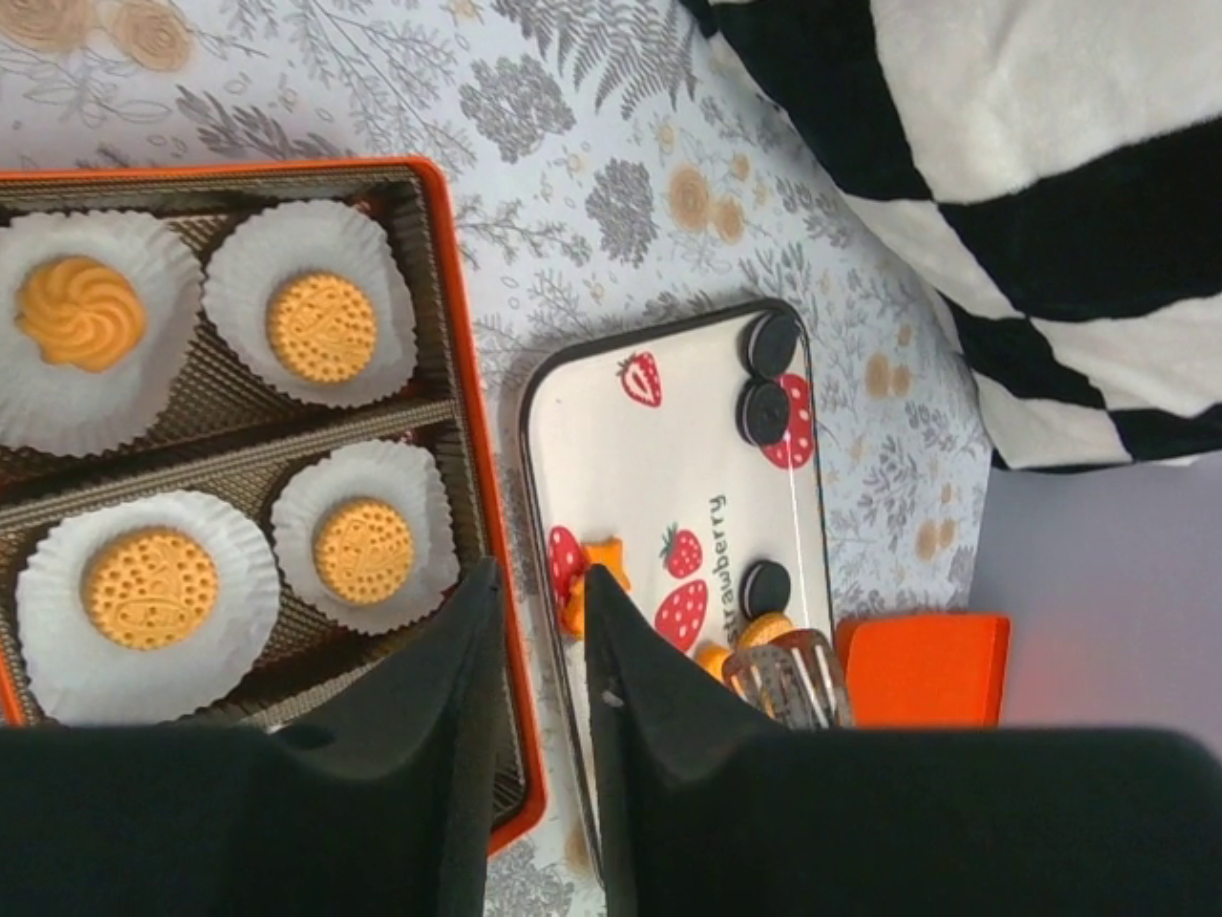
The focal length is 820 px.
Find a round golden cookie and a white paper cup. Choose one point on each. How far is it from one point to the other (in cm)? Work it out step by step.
Round golden cookie: pixel (151, 572), depth: about 32.2 cm
White paper cup: pixel (27, 402), depth: about 29.8 cm
Difference across the image: about 7.3 cm
Depth difference = 32.2 - 29.8 = 2.4 cm
Straight-line distance = sqrt(difference across the image^2 + depth difference^2) = sqrt(7.3^2 + 2.4^2) = 7.7 cm
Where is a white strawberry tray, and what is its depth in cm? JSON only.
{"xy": [652, 478], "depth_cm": 51.9}
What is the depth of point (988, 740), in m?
0.034
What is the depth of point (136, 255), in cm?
30.8
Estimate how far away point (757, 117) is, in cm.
56.3
